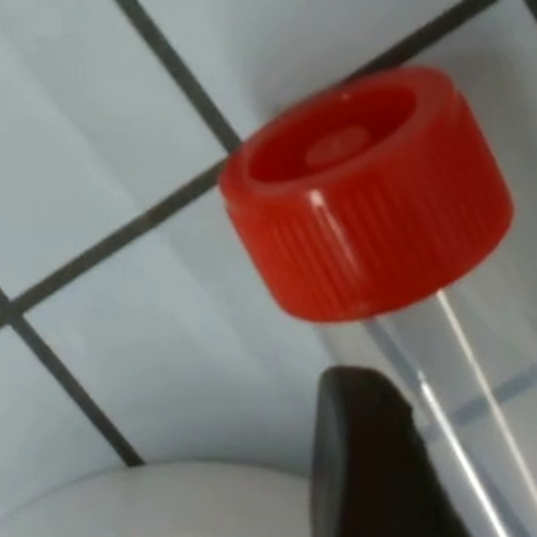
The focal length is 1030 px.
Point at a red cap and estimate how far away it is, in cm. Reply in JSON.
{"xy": [367, 197], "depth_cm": 10.6}
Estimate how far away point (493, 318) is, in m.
0.139
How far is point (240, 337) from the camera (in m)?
0.146
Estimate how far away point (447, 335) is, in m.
0.138
